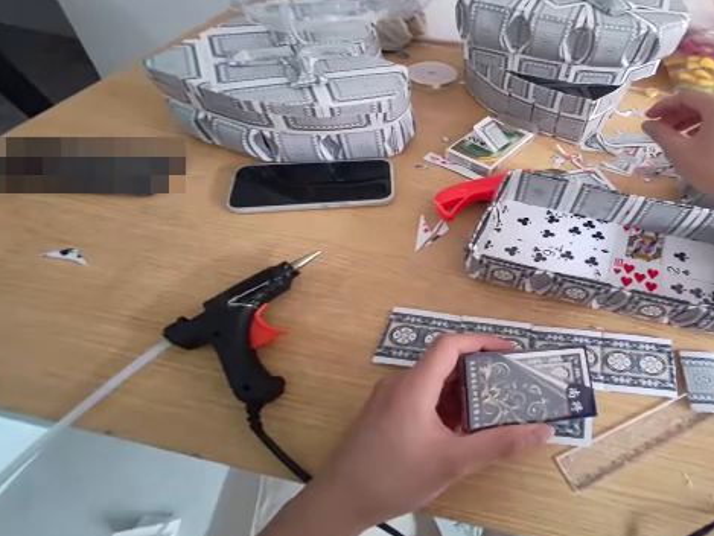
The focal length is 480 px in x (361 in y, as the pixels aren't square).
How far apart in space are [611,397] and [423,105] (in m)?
0.490

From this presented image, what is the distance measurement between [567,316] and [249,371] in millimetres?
247

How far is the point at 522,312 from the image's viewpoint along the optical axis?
403mm

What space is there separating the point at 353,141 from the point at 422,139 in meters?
0.100

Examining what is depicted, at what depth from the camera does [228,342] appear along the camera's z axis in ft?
1.341

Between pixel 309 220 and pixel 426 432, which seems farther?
pixel 309 220

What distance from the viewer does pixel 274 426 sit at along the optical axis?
39.5cm

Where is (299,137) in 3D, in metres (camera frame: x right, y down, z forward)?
(-0.055, -0.168, 0.481)

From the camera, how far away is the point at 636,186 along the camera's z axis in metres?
0.460

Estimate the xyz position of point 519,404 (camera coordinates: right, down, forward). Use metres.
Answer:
(0.105, 0.118, 0.316)

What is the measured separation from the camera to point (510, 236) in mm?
445

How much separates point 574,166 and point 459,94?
22.0 centimetres

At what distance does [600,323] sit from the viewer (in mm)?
384

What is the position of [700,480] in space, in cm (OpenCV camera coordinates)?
(23.5, 20.0, 31.4)

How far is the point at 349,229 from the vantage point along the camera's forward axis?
0.477 m

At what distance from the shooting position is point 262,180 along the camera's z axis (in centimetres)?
63.7

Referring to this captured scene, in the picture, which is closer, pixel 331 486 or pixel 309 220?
pixel 331 486

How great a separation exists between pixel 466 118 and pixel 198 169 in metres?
0.304

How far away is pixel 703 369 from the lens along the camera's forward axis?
0.343m

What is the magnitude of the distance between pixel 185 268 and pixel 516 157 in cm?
35.0
